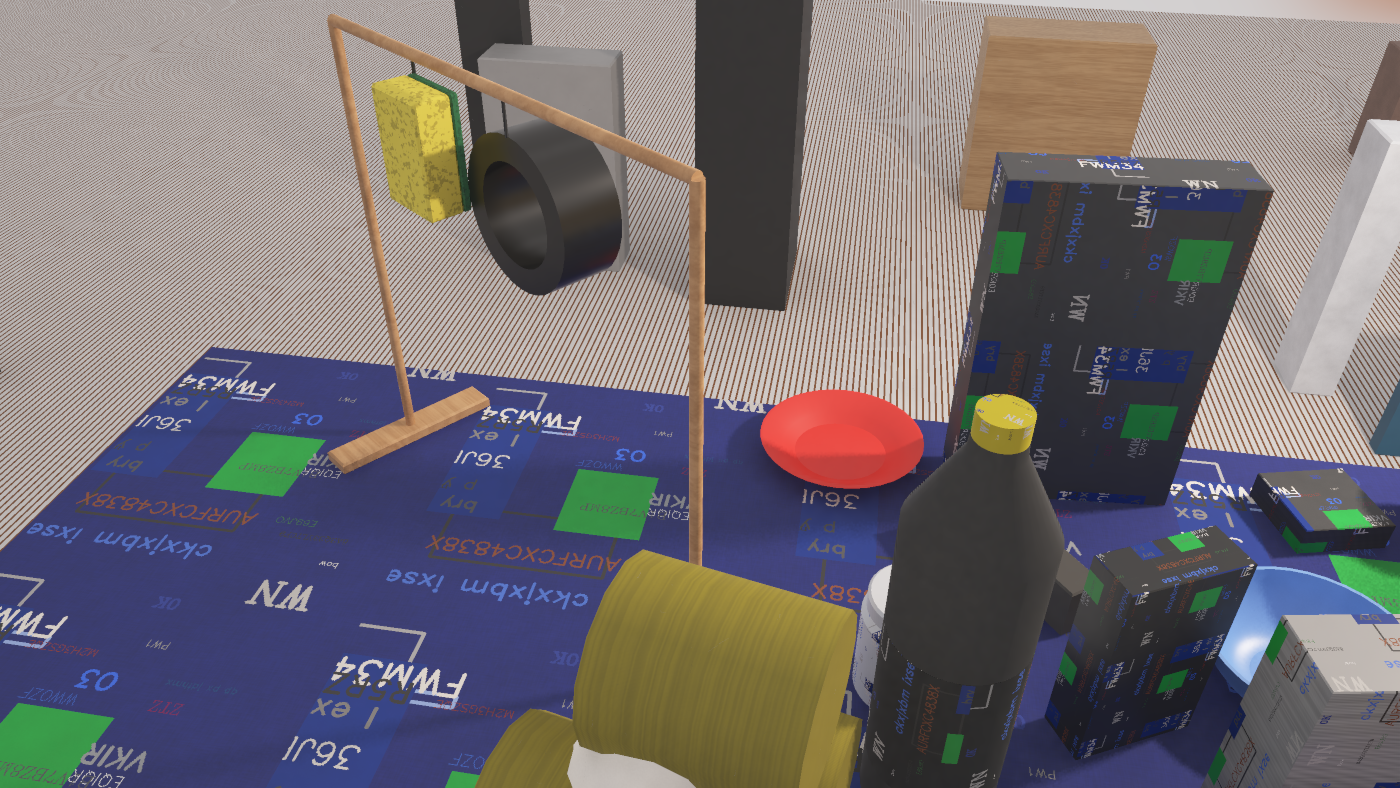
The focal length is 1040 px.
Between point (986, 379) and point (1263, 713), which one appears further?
point (986, 379)

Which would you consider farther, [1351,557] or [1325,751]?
[1351,557]

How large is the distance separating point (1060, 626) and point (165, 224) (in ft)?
9.16

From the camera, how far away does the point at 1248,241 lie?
78.1 cm

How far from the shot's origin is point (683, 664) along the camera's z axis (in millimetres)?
395

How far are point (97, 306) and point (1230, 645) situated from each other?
2.56m

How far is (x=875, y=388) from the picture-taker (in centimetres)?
224.1

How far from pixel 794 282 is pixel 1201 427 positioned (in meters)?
0.99

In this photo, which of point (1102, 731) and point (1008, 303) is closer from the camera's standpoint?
point (1102, 731)

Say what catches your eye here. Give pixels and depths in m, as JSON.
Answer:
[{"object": "plate", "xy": [842, 439], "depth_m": 1.004}]

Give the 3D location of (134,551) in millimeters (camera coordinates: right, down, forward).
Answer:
(-478, 133, 878)

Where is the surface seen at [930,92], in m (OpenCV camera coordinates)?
(0.843, -1.103, 3.796)

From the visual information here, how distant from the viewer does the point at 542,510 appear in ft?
3.03

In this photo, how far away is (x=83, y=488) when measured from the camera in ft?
3.10

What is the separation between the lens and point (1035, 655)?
2.596ft

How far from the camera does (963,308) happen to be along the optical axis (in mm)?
2522

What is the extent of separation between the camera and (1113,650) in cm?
65.0

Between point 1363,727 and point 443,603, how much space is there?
0.62m
